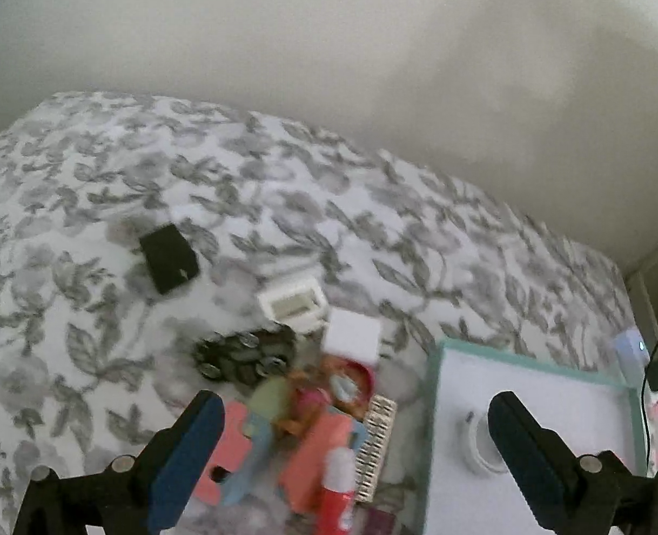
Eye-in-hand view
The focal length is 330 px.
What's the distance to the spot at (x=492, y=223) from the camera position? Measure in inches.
16.2 in
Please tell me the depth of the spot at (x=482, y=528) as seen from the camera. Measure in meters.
0.174 m
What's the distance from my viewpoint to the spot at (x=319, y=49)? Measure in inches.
16.6 in
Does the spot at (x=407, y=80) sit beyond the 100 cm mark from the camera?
Nope
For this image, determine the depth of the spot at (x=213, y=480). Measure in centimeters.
16.4 cm
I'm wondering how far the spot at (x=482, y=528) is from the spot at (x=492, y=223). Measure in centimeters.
36.8 cm
